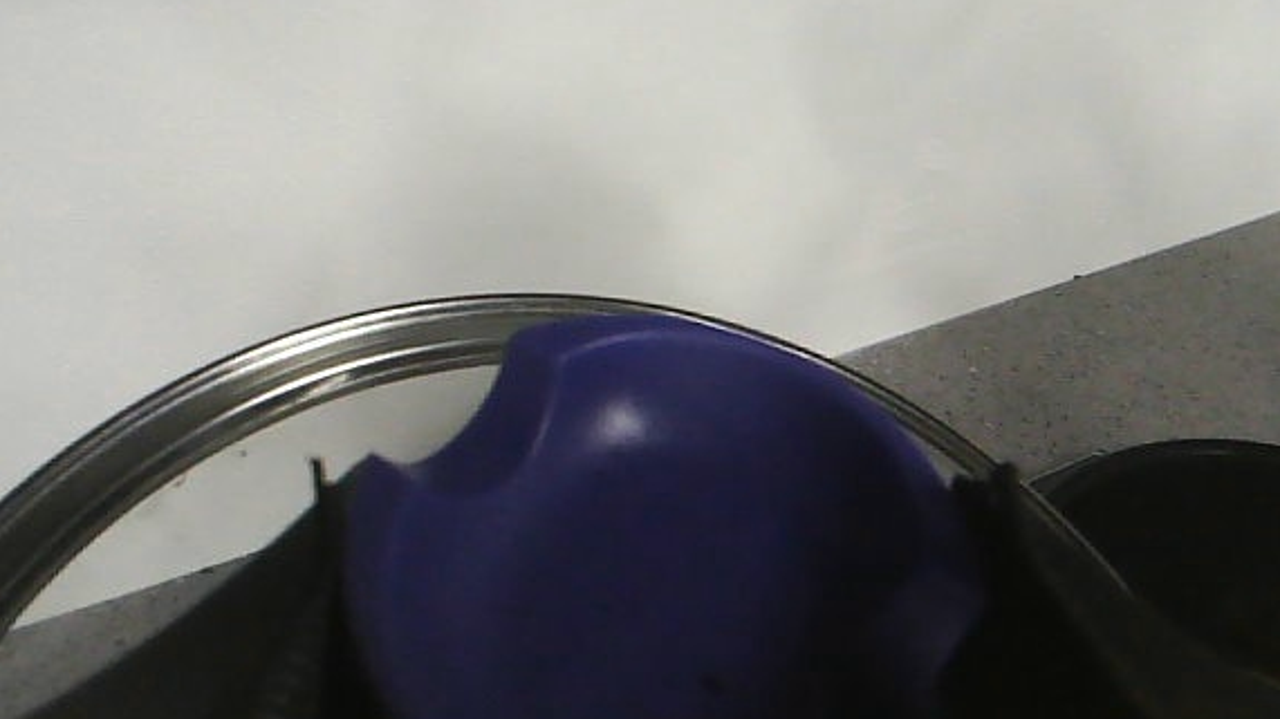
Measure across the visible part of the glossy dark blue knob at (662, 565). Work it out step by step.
True size ≈ 5.5 cm
Opposite edges: (348, 565), (974, 565)
Size in the image = 974 - 348 = 626 px
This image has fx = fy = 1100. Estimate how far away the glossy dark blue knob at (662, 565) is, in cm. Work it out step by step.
Distance from the camera = focal length × true size / size in the image = 1100 × 5.5 / 626 = 9.7 cm
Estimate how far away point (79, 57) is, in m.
0.28
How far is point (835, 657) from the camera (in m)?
0.10
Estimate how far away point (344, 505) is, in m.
0.10
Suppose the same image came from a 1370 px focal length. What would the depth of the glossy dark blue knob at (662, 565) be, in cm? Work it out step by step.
Distance from the camera = focal length × true size / size in the image = 1370 × 5.5 / 626 = 12.0 cm
